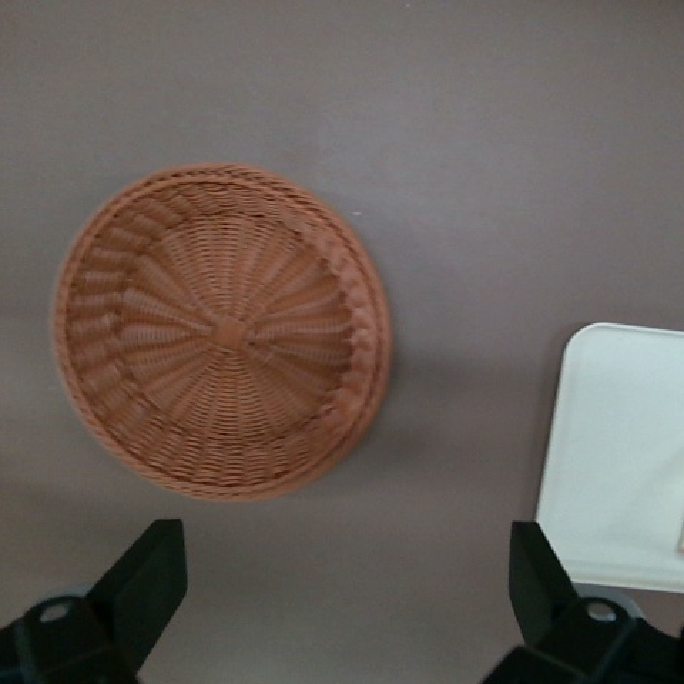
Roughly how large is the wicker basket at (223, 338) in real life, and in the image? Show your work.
Real size ≈ 28.7 cm
Opposite edges: (54, 332), (389, 332)
Apparent size = 389 - 54 = 335 px
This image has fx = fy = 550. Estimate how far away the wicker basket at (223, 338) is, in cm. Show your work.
Distance from the camera = focal length · real size / apparent size = 550 · 28.7 / 335 = 47.1 cm
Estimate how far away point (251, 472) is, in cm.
50.8
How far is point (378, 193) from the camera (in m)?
0.502
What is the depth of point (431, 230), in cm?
50.8
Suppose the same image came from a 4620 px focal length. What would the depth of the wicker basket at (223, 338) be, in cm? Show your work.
Distance from the camera = focal length · real size / apparent size = 4620 · 28.7 / 335 = 395.8 cm
